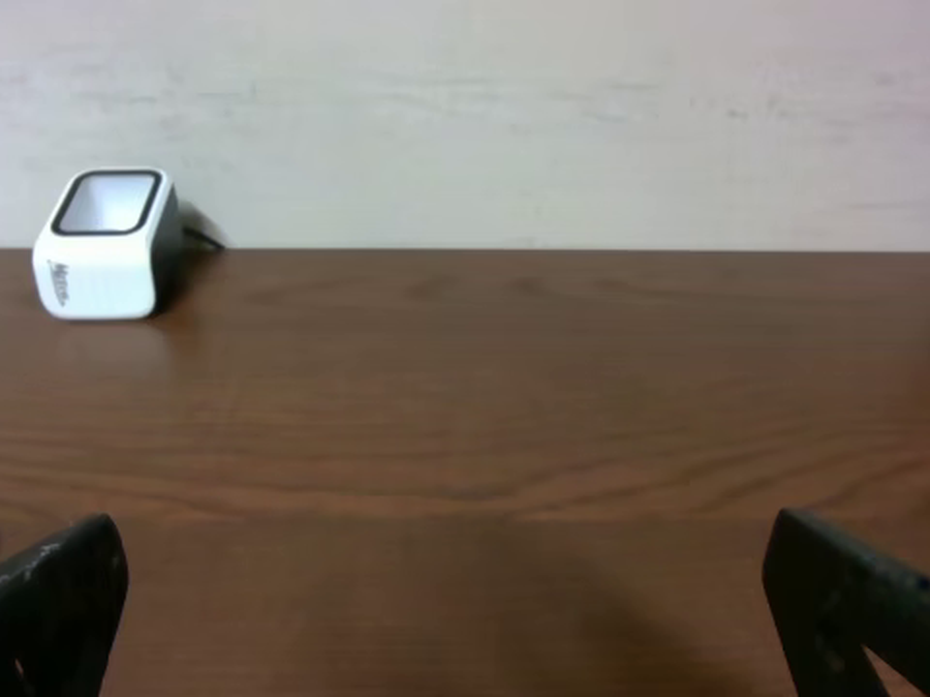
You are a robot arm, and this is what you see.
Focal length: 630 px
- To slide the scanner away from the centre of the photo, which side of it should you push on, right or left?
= right
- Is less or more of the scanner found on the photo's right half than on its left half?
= less
